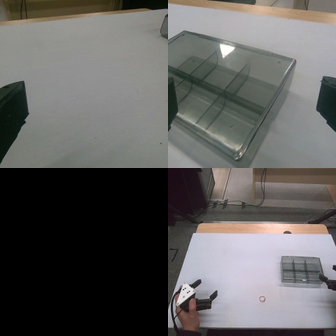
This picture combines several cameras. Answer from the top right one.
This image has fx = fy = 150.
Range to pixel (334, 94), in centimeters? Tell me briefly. Pixel (334, 94) is at a depth of 8.3 centimeters.
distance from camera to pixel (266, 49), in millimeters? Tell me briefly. Pixel (266, 49) appears at a camera distance of 279 millimeters.
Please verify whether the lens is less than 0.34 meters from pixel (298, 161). Yes.
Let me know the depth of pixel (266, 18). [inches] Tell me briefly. From the viewpoint of this photo, pixel (266, 18) is 14.2 inches away.
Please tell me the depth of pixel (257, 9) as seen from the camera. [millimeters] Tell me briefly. Measured from the camera, pixel (257, 9) is 444 millimeters away.
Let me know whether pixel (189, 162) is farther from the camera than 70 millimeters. Yes.
